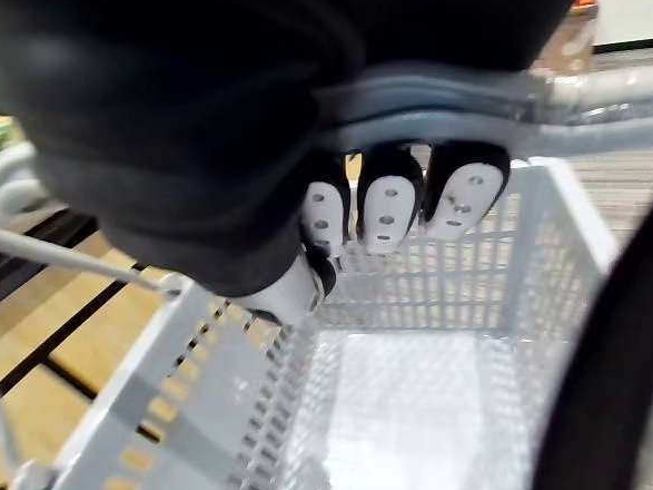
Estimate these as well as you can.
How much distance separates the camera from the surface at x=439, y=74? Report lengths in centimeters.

The surface at x=439, y=74 sits about 6.8 cm away.

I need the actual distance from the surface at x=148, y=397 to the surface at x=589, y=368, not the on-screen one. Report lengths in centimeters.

Just about 21.8 cm.

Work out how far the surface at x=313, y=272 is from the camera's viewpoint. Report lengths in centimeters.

It's 10.4 cm away.

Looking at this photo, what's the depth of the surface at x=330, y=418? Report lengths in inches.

About 12.9 in.

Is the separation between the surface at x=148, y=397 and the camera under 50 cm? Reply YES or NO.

YES

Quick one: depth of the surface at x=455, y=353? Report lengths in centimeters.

The depth is 34.3 cm.

